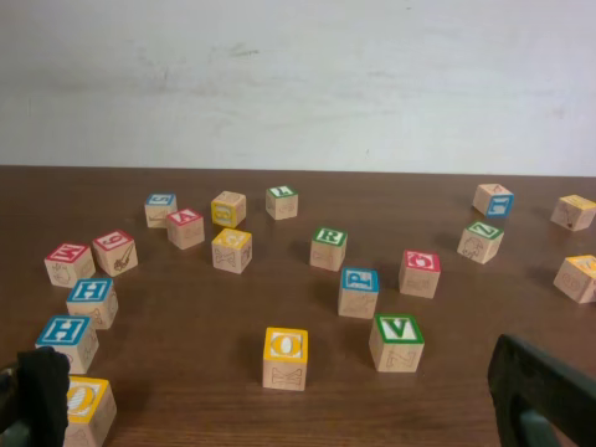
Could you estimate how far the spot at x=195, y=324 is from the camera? 33.8 cm
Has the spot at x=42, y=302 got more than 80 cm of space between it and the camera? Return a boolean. false
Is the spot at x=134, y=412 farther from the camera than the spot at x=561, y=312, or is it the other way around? the spot at x=561, y=312
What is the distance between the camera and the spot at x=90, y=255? 37.9 cm
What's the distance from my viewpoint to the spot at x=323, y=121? 59.8 cm
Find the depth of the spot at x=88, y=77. 54.7 cm
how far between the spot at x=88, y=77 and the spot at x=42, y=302 34.8 cm
